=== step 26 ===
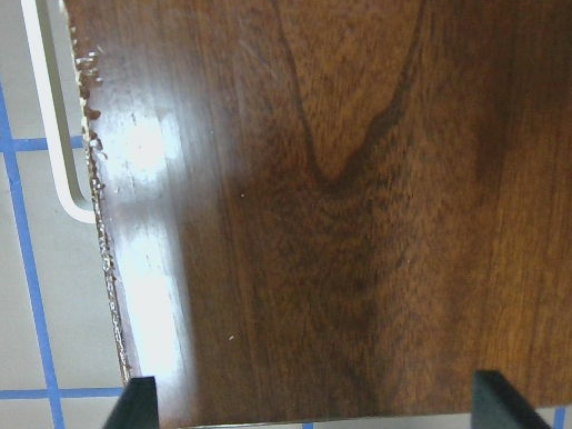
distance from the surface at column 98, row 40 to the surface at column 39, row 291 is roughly 32.2 centimetres
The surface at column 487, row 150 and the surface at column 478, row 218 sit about 3.0 centimetres from each other.
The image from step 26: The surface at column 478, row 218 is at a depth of 22.9 centimetres.
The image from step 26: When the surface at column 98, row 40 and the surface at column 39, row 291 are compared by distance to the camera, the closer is the surface at column 98, row 40.
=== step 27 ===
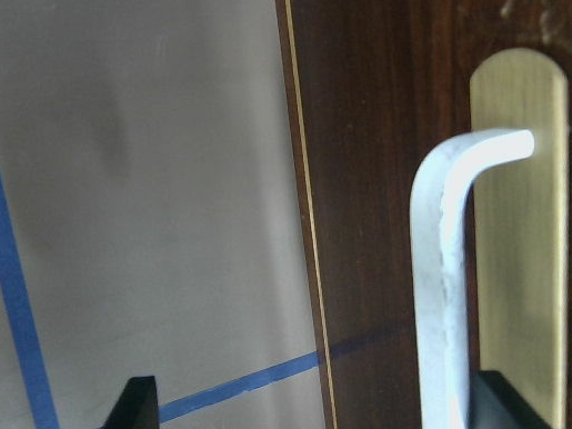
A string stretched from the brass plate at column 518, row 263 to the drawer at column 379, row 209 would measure 7.7 centimetres.
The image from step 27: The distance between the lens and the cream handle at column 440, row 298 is 13.5 centimetres.
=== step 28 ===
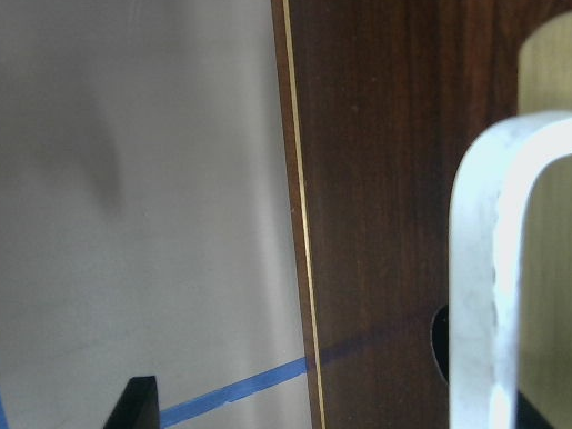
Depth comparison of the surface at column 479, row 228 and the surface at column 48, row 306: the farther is the surface at column 48, row 306.
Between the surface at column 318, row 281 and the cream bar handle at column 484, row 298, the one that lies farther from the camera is the surface at column 318, row 281.
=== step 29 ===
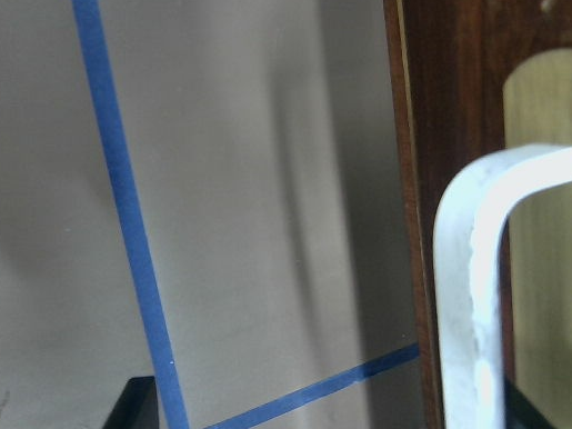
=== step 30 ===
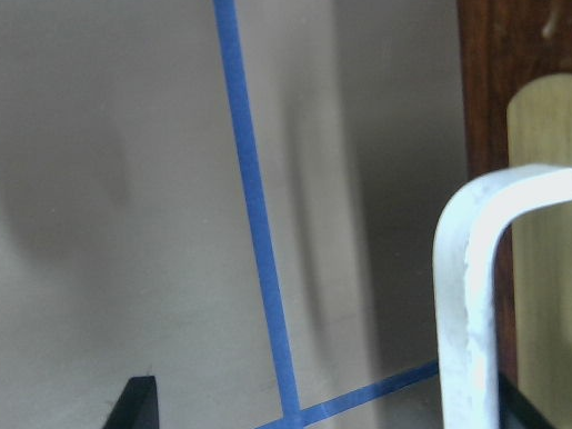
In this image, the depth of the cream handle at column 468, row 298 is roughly 12.9 centimetres.
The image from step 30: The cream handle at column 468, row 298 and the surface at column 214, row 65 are 16.1 centimetres apart.
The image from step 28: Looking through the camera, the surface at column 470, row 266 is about 11.4 centimetres away.
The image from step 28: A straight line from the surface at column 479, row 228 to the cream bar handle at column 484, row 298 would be 1.6 centimetres long.
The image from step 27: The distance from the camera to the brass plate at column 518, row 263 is 14.6 centimetres.
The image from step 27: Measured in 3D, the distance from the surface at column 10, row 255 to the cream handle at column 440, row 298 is 18.9 centimetres.
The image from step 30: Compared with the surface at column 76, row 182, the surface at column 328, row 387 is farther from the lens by 6.6 centimetres.
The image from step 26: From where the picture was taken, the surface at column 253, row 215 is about 22.6 centimetres away.
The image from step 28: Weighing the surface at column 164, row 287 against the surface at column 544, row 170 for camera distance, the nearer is the surface at column 544, row 170.
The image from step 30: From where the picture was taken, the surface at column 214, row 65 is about 23.7 centimetres away.
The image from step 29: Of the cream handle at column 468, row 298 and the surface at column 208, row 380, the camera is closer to the cream handle at column 468, row 298.
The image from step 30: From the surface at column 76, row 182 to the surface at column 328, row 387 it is 17.2 centimetres.
